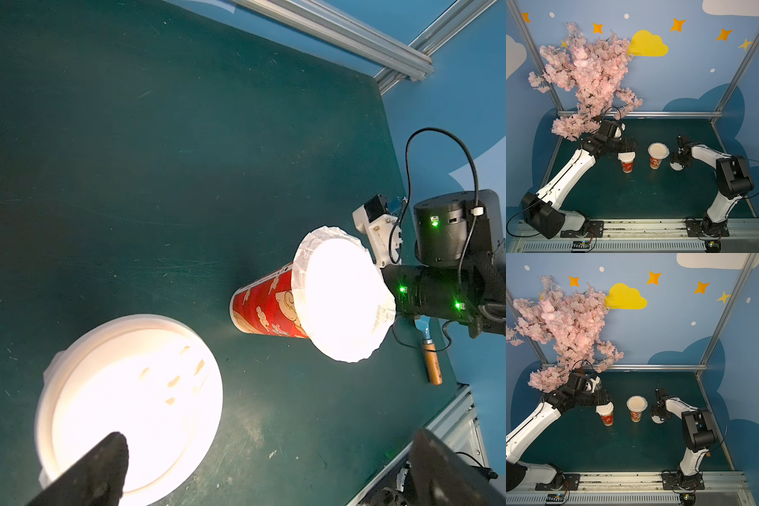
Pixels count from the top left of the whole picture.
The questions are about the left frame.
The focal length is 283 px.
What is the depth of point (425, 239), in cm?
29.0
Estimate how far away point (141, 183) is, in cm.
32.9
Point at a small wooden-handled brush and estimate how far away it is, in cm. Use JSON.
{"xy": [432, 359], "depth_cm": 57.1}
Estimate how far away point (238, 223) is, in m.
0.39
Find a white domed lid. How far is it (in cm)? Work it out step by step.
Location: (132, 403)
Edge pixels: (42, 390), (217, 426)
Apparent size = sqrt((217 - 42)^2 + (426 - 390)^2) = 179 px
True size: about 8.6 cm
Distance from the camera = focal length * true size / apparent size = 283 * 8.6 / 179 = 13.6 cm
